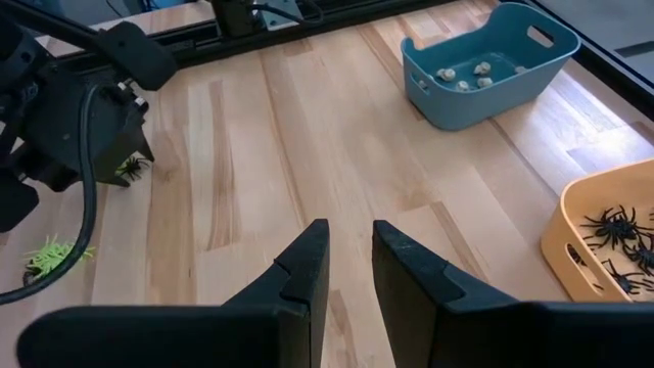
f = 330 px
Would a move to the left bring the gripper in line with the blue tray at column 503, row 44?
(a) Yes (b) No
(b) No
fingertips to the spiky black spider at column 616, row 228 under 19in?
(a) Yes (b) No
(a) Yes
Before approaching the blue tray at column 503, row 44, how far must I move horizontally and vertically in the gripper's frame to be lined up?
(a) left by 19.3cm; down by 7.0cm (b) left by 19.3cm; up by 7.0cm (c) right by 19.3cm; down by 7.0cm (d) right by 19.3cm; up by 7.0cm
(d) right by 19.3cm; up by 7.0cm
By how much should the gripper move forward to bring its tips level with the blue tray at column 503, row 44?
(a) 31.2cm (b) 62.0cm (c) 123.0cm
(a) 31.2cm
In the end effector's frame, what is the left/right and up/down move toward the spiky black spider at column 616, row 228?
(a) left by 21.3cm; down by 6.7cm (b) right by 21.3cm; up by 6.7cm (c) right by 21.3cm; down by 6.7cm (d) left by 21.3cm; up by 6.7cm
(c) right by 21.3cm; down by 6.7cm
